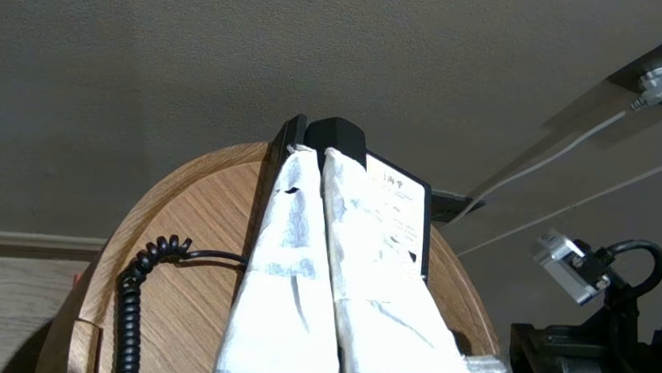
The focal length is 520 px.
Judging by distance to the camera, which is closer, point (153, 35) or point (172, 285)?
point (172, 285)

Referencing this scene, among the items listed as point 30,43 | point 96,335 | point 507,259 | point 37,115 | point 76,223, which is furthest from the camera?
point 507,259

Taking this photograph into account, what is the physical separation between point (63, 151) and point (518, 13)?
508mm

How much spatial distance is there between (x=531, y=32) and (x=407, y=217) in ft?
0.787

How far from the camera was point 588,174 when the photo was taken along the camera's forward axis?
0.940 meters

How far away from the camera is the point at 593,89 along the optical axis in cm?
67.6

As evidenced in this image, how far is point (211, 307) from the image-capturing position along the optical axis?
1.229ft

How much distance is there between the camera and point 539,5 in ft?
1.673

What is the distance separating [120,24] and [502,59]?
1.295 ft

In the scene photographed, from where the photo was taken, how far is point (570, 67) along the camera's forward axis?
2.035ft

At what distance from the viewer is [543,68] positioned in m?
0.613

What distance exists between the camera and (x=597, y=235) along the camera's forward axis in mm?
1037

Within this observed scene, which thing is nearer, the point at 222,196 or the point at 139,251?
the point at 139,251

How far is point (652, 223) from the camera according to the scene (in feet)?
3.175

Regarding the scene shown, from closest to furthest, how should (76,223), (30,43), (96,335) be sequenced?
(96,335), (30,43), (76,223)

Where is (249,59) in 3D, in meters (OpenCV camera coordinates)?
(-0.079, -0.123, 0.499)

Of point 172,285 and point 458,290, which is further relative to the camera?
point 458,290

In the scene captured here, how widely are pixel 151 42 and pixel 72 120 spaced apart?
150 millimetres

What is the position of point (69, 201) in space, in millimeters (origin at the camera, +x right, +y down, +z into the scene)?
(-366, 21, 696)

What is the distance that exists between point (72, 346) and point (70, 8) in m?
0.262

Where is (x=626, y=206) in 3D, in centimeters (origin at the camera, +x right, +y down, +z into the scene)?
(53.4, 3.6, 100.4)

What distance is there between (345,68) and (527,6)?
0.177 metres

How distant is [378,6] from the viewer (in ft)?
1.536
